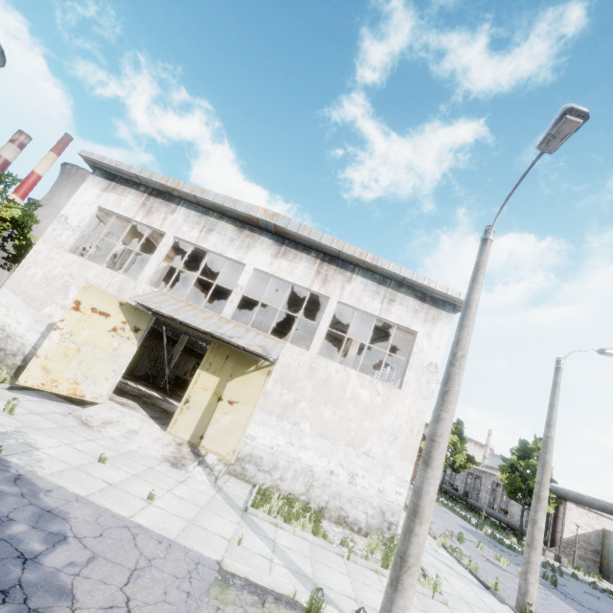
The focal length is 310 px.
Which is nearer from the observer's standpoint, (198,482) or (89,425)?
(198,482)

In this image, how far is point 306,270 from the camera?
14023mm

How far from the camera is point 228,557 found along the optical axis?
6.15 m

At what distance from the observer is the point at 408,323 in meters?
13.5

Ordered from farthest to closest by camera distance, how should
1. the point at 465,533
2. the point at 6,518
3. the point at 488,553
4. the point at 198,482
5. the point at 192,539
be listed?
the point at 465,533
the point at 488,553
the point at 198,482
the point at 192,539
the point at 6,518

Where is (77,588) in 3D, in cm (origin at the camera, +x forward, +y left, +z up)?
(402, 301, -370)

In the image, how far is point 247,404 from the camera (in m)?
12.1

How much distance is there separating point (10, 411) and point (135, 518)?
550 centimetres

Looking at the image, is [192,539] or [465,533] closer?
[192,539]

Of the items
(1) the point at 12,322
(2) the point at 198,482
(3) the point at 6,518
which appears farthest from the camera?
(1) the point at 12,322

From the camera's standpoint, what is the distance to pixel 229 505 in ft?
28.6

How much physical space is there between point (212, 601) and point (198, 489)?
4.41 m

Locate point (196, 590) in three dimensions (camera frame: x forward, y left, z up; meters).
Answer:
(4.90, 1.75, -4.54)

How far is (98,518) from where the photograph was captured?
5633 millimetres

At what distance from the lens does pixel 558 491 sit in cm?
2536

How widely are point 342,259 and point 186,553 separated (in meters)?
11.7

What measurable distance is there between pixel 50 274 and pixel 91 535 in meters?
12.5

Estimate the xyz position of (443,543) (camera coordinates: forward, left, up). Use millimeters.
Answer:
(14719, -6600, -11384)

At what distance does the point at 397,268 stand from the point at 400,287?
0.97 m

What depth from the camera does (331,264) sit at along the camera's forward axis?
46.5 ft

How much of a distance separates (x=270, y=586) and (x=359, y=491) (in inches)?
254

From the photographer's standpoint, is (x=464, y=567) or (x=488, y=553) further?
(x=488, y=553)

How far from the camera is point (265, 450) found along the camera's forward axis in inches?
460
